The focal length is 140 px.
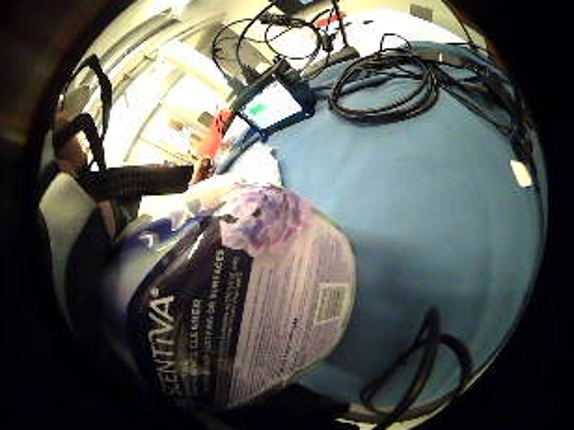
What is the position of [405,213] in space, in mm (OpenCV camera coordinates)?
(97, 0, 96)

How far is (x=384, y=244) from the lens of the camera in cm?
10.1

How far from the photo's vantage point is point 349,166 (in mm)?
141

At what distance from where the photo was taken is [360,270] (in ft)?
0.35

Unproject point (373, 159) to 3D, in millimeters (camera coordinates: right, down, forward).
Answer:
(89, -56, 126)

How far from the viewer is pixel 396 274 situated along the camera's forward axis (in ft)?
0.29

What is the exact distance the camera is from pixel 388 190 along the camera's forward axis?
11.0 cm

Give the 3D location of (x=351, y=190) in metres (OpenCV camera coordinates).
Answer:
(0.063, -0.023, 0.132)

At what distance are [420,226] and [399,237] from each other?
0.02 metres

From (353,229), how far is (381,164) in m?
0.07

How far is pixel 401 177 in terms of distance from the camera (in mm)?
104

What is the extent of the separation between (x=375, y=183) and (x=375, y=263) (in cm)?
7.2

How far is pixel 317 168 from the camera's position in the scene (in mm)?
167

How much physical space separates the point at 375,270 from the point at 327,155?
13.8cm

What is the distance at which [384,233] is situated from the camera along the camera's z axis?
4.06 inches

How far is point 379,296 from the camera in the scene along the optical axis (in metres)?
0.09
